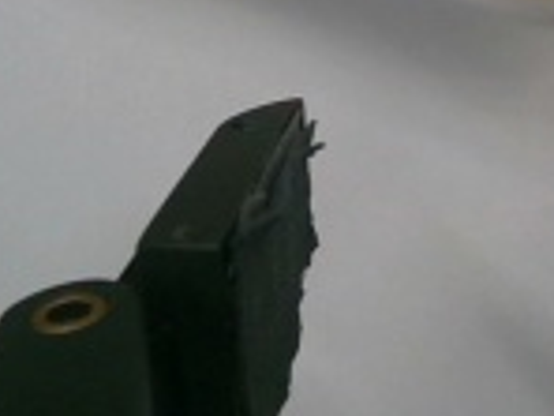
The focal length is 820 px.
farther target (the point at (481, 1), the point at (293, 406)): the point at (481, 1)
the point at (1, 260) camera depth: 6.9 inches
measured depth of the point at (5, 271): 6.9 inches
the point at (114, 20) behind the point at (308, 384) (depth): 1.7 inches
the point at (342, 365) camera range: 6.0 inches
